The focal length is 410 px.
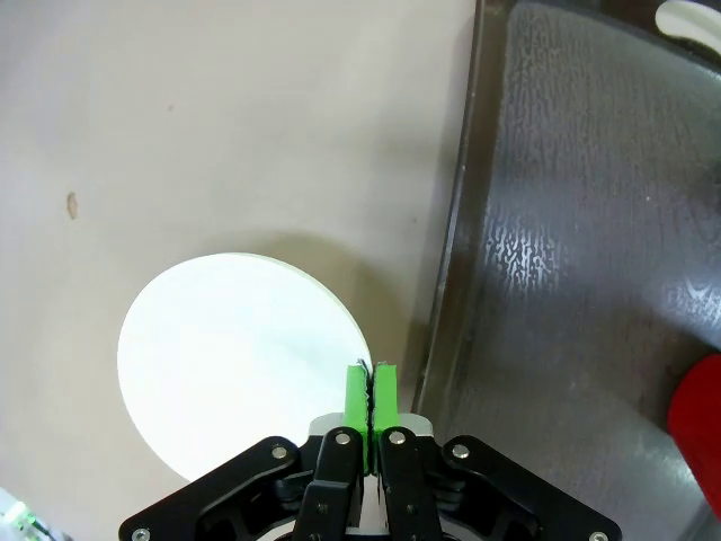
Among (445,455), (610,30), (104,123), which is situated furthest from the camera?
(104,123)

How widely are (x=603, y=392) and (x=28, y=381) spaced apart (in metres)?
0.421

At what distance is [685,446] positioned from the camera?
163 millimetres

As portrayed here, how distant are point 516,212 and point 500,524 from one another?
0.140m

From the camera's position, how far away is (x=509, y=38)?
0.547ft

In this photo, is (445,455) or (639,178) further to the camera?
(639,178)

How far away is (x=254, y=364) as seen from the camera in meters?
0.180

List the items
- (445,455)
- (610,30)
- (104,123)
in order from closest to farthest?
(445,455) < (610,30) < (104,123)

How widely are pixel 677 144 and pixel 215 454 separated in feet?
0.947

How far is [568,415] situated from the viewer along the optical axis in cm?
19.8

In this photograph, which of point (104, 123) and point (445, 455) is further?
point (104, 123)

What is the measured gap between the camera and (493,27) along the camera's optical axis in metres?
0.166

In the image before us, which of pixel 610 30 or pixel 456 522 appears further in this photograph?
pixel 610 30

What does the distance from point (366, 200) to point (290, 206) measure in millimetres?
38

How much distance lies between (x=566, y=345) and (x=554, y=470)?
0.081 metres

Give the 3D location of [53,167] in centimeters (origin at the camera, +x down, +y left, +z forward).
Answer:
(-7.6, 21.2, 21.3)

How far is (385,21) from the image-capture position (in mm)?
173

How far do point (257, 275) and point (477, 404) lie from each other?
130 millimetres

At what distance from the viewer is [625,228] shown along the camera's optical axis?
0.176 metres

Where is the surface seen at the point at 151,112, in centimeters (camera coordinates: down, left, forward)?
(-9.5, 12.2, 19.7)

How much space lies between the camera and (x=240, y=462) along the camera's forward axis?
0.303 feet

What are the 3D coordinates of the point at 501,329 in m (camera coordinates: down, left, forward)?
(0.025, -0.067, 0.194)

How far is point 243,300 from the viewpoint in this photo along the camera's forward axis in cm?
16.6
